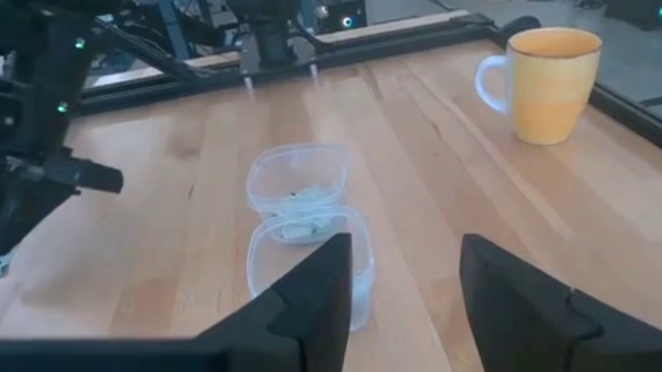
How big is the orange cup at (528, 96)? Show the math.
Physical size ≈ 11.9 cm
Opposite edges: (516, 134), (551, 28)
Size in pixels = sqrt((551 - 516)^2 + (134 - 28)^2) = 112 px
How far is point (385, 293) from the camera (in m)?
0.327
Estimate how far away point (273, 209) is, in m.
0.336
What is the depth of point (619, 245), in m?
0.340
